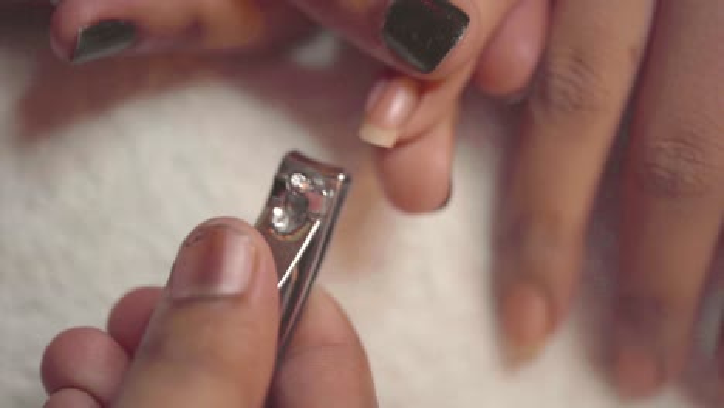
The width of the metal nail clipper at <300, 227> is 13 mm.
As far as I can tell, the metal nail clipper at <300, 227> is 241 mm from the camera.
